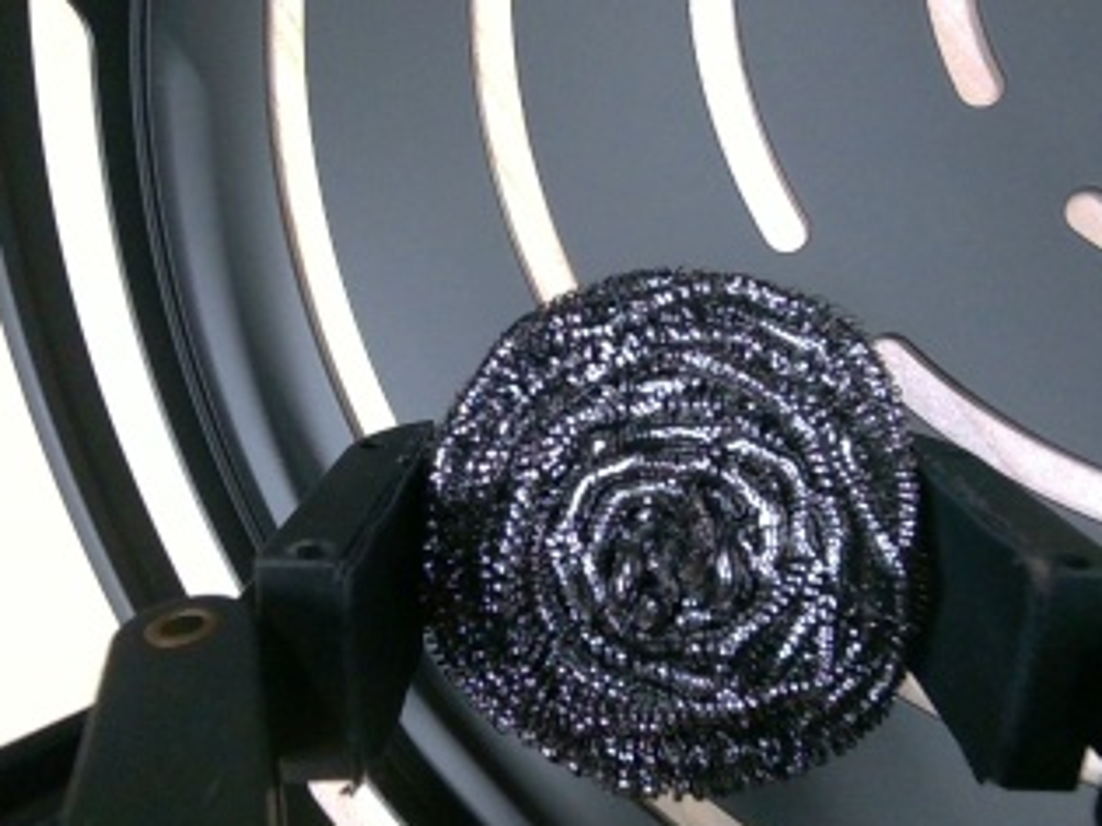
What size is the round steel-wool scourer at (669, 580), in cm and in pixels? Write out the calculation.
Real span ~ 5.0 cm
Edges: (669, 274), (669, 792)
Span in the image = 792 - 274 = 518 px
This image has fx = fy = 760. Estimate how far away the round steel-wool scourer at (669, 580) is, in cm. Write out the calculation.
Depth = focal length * real span / span in the image = 760 * 5.0 / 518 = 7.3 cm
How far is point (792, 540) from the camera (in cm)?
6.7
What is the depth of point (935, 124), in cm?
13.0
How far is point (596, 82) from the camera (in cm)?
13.7
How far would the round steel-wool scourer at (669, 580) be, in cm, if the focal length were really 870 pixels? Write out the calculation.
Depth = focal length * real span / span in the image = 870 * 5.0 / 518 = 8.4 cm
